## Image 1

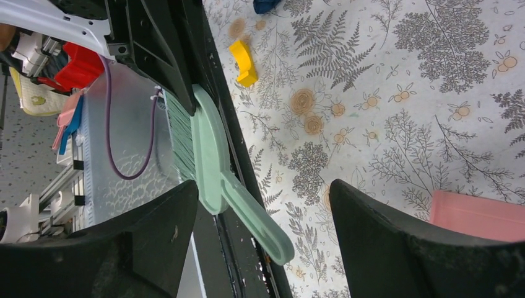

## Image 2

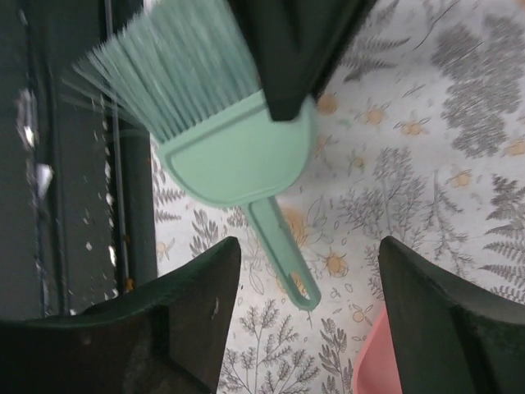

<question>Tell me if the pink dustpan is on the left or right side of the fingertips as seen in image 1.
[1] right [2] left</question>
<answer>1</answer>
